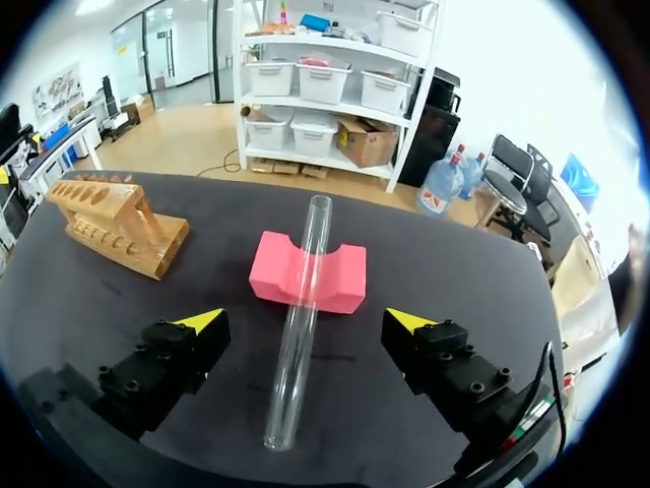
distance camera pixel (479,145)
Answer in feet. 4.6 ft
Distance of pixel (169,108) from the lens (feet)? 9.0 ft
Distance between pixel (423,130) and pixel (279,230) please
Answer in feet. 4.9 ft
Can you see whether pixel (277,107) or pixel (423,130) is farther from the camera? pixel (277,107)
